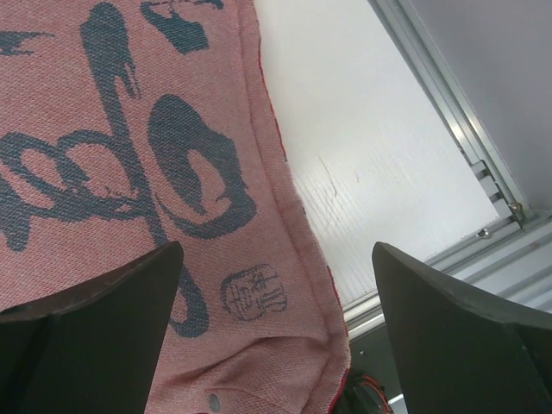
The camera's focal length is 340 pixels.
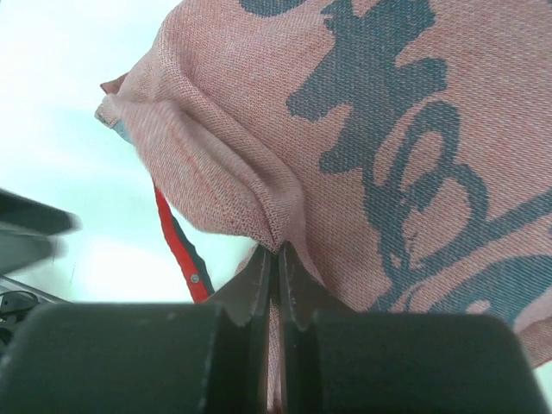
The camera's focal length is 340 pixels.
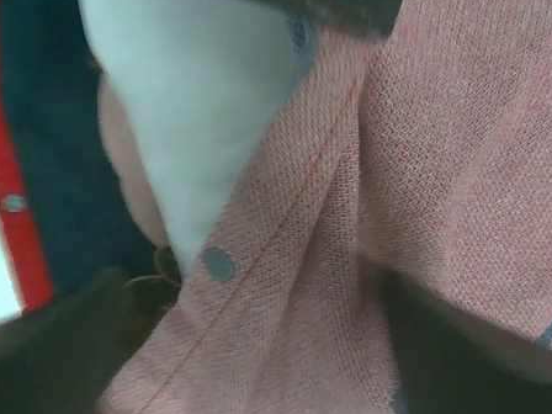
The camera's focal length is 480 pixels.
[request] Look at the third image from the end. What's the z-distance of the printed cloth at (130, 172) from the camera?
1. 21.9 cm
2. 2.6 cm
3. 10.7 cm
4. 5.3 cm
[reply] 1.
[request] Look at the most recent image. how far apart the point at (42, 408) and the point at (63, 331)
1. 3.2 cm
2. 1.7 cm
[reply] 2.
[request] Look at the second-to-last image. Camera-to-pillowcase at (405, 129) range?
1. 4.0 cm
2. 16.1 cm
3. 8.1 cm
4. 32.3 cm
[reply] 2.
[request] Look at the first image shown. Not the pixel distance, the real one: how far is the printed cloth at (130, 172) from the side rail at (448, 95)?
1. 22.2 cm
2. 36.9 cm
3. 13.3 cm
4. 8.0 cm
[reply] 2.
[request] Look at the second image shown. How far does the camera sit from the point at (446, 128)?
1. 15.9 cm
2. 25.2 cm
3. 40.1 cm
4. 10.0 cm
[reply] 1.
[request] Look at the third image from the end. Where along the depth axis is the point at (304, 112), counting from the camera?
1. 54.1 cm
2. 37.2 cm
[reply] 2.
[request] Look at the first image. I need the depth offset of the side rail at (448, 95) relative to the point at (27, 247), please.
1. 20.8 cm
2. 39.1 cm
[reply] 1.
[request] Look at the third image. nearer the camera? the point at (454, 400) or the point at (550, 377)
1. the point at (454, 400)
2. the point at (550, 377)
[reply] 2.
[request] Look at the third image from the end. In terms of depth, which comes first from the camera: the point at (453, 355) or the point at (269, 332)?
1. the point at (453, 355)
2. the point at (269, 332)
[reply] 1.
